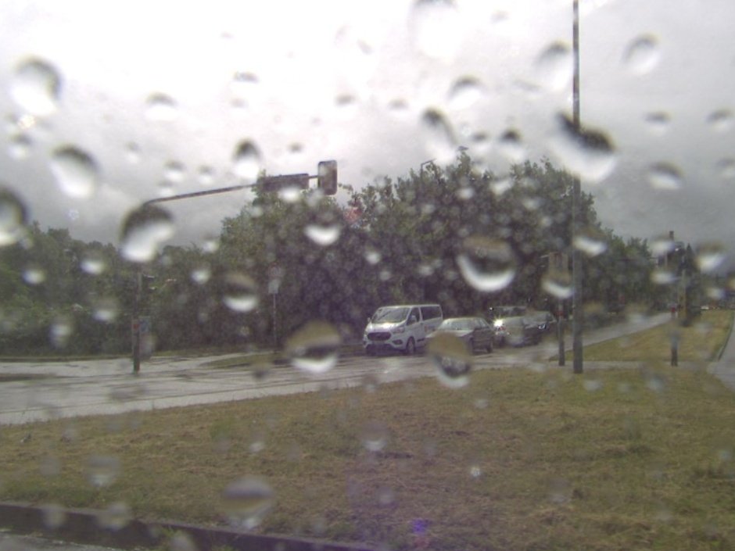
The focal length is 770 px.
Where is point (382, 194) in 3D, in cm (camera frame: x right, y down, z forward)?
(75, -377, 3799)

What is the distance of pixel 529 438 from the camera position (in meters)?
8.21

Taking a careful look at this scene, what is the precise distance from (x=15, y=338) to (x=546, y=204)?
41948 millimetres

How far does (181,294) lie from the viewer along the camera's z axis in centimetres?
3609

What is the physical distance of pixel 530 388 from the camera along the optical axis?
13222 millimetres

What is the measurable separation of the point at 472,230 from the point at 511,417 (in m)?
36.2

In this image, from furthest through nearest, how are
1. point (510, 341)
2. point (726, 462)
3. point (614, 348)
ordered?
1. point (510, 341)
2. point (614, 348)
3. point (726, 462)

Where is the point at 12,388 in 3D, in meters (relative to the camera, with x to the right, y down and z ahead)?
(-8.70, 2.66, 18.81)

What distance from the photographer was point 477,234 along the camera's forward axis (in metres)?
45.3

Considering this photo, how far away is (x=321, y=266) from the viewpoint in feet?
134

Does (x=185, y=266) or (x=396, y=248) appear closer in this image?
(x=185, y=266)

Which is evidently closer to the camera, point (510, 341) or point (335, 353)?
point (335, 353)

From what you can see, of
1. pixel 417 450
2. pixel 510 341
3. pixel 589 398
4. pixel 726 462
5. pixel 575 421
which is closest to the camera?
pixel 726 462

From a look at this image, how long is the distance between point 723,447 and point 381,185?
31.0 metres

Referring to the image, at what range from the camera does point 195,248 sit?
35.9 metres

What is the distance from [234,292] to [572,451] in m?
33.1

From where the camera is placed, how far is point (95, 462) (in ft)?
22.8

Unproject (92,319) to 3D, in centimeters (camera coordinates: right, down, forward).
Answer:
(-1183, 182, 3313)

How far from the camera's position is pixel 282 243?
35801 millimetres

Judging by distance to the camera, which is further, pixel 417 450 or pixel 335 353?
pixel 335 353

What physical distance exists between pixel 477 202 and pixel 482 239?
364cm

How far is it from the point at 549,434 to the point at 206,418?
4.35m

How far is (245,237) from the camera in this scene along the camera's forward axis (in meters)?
38.9
